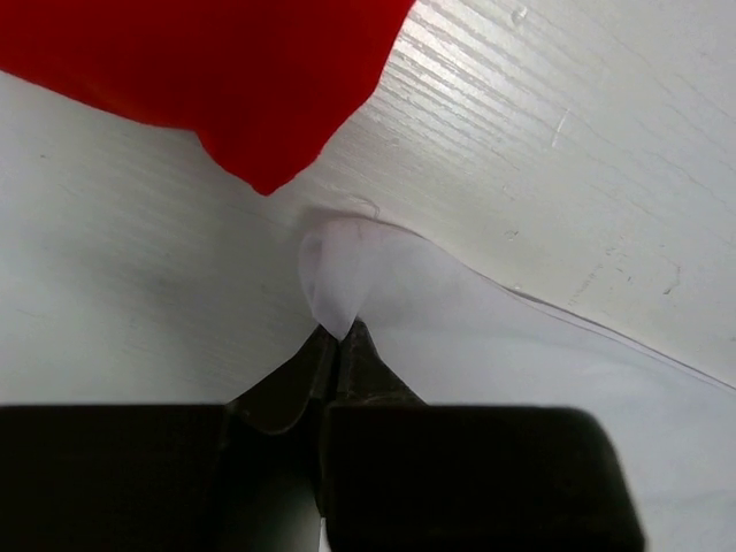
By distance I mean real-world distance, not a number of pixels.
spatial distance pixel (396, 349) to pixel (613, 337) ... 3.3 in
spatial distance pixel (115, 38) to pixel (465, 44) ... 3.3 in
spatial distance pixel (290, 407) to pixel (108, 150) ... 3.5 in
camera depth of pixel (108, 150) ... 4.7 in
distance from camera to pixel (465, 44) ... 4.7 in
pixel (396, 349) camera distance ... 6.3 in
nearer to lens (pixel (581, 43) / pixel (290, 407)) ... Pixel (290, 407)
